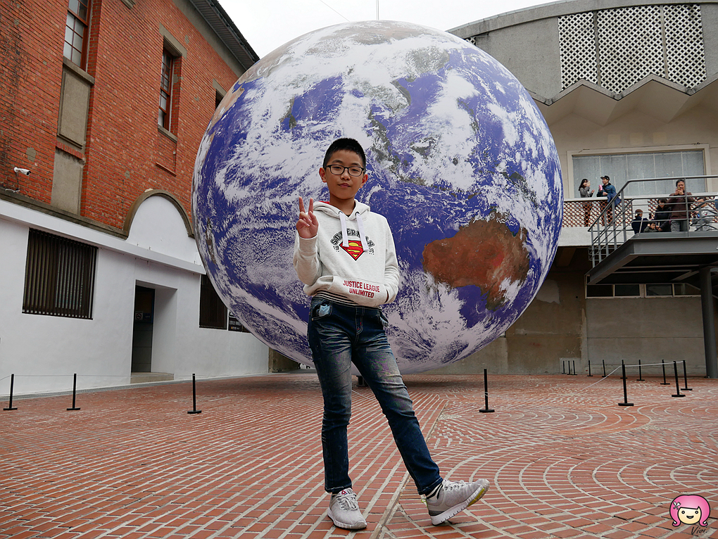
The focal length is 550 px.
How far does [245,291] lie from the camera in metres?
7.22

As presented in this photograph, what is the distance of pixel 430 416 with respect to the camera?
6.36 metres

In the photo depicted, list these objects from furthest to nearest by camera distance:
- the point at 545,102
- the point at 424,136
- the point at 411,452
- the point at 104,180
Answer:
the point at 545,102, the point at 104,180, the point at 424,136, the point at 411,452

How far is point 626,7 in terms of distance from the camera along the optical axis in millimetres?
18562

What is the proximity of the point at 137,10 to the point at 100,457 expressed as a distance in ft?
44.0

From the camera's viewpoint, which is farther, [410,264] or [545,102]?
[545,102]

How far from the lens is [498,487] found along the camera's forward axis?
329cm

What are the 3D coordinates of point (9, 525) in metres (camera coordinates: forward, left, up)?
(2.68, 1.70, -1.25)

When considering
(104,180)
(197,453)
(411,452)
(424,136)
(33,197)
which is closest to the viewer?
(411,452)

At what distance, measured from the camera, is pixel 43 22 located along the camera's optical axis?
11.0 metres

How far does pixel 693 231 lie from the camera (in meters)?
12.2

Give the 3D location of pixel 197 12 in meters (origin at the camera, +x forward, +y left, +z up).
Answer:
(17.45, 5.11, 8.14)

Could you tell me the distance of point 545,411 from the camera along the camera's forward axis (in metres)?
6.87

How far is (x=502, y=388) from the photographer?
1061cm

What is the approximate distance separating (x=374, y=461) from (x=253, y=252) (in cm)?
350

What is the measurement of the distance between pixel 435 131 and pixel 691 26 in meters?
16.6

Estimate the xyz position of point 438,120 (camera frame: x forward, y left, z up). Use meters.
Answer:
(6.62, -0.96, 1.79)

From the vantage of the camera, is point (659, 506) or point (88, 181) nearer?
point (659, 506)

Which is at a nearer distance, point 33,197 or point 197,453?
point 197,453

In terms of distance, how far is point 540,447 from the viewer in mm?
4527

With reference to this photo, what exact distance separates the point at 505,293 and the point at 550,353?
11350 millimetres

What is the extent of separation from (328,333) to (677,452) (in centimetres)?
324

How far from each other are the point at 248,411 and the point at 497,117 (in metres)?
4.92
